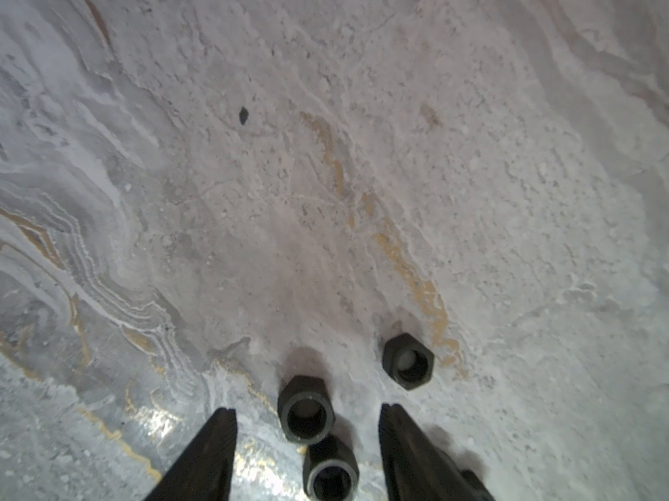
In this picture, how far from the camera is the point at column 79, row 245? Give it in millimetres. About 99 millimeters
Measure the straight-line distance from the point at column 79, row 245 to the point at column 100, row 136. Give it in millimetres. About 40 millimeters
Estimate depth: the point at column 578, row 473. Give it in millimetres. About 139 millimeters
